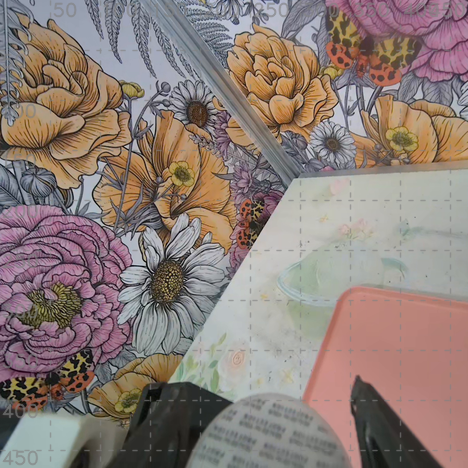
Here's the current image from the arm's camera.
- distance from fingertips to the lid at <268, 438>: 15 mm
